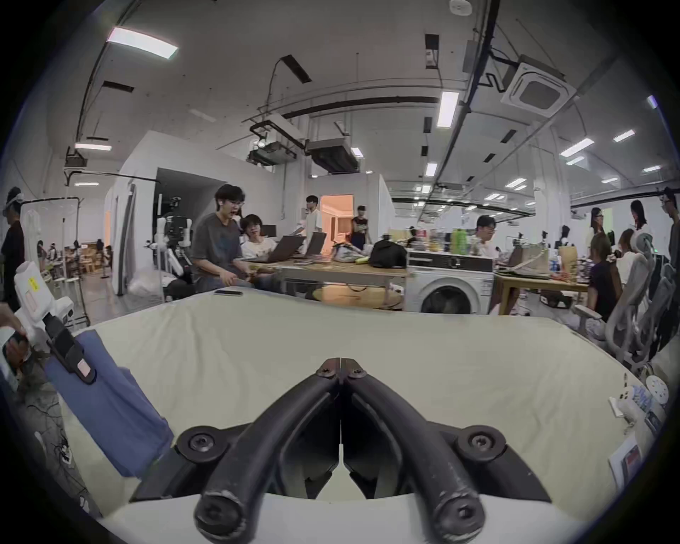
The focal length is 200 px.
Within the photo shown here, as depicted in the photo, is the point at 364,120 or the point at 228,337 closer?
the point at 228,337

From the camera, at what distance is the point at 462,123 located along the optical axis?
296.5cm

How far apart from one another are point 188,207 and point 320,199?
13.447 feet

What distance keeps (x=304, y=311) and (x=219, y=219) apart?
3.612ft

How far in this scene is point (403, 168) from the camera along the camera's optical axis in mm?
7575

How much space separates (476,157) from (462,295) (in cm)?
881.8

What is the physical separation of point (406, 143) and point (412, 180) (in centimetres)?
162.2

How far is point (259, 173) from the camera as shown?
518.4 centimetres

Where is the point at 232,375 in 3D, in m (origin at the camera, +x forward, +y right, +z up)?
(0.384, -0.248, -0.239)

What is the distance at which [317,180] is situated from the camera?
621.3cm

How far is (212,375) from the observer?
0.369m

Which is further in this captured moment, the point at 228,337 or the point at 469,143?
the point at 469,143

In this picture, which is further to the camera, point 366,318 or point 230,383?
point 366,318

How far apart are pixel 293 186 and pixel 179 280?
15.483ft

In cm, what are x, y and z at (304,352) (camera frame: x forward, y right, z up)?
(53.2, -10.0, -22.4)

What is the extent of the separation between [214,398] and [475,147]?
9.300 m

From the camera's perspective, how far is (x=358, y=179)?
233.01 inches

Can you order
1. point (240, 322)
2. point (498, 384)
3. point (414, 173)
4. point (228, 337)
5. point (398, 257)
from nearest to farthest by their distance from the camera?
1. point (498, 384)
2. point (228, 337)
3. point (240, 322)
4. point (398, 257)
5. point (414, 173)

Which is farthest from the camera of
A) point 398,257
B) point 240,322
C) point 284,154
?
point 284,154

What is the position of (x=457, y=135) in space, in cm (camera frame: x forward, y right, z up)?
(352.2, 279.1, 326.1)

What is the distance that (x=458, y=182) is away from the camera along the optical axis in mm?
6951

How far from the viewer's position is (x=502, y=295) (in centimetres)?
105.2

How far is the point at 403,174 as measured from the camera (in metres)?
7.623
